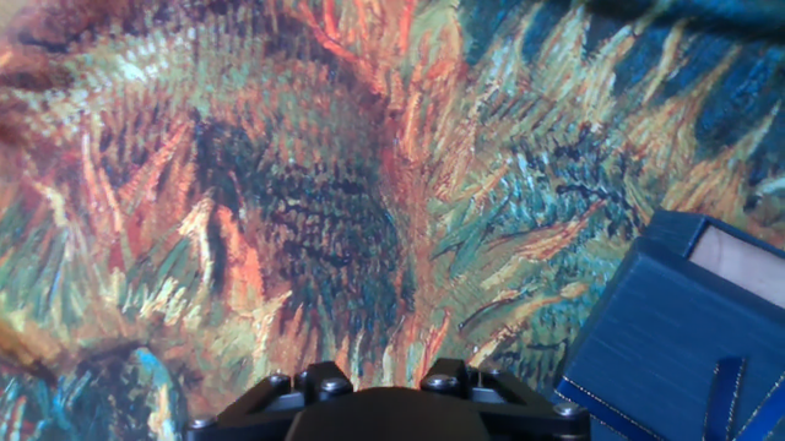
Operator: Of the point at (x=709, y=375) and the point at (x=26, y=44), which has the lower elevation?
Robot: The point at (x=26, y=44) is lower.
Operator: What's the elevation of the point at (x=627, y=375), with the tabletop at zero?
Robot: Its height is 9.0 cm.
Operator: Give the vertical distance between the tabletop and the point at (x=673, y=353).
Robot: It's 9.8 cm up.
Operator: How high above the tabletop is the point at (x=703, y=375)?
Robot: It's 10.0 cm up.
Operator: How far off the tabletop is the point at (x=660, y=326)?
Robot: It's 9.7 cm up.
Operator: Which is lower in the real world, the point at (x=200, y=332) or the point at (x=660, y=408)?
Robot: The point at (x=200, y=332) is lower.
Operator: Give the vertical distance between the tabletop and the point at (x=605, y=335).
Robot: Its height is 9.0 cm.
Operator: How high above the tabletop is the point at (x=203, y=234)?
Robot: Its height is 0.0 cm.
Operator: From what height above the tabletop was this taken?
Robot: The camera is at 35.1 cm.
